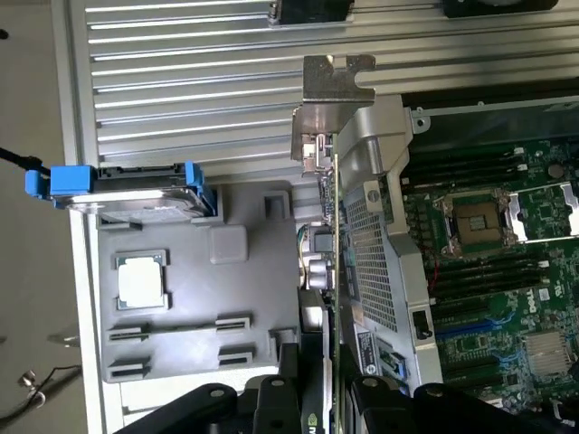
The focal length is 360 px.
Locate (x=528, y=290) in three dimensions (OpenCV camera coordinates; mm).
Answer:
(283, 82, 415)

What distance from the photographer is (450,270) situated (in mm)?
407

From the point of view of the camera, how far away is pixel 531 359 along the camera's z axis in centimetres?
40.1

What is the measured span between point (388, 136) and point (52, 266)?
1319mm

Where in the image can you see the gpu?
(332,263)

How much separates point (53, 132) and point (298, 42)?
3.826 feet

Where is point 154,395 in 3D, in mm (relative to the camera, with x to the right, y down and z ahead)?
(-147, 191, 386)

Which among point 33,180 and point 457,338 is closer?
point 33,180

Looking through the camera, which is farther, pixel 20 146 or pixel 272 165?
pixel 20 146

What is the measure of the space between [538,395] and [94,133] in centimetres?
59.2

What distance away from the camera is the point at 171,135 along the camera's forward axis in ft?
1.37

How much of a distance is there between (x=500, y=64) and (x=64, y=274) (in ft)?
4.42

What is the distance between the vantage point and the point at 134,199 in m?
0.26

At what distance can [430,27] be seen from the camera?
463mm

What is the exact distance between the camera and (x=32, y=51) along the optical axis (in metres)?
1.27

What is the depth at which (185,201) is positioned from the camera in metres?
0.29

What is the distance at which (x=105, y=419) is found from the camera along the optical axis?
1.245 ft
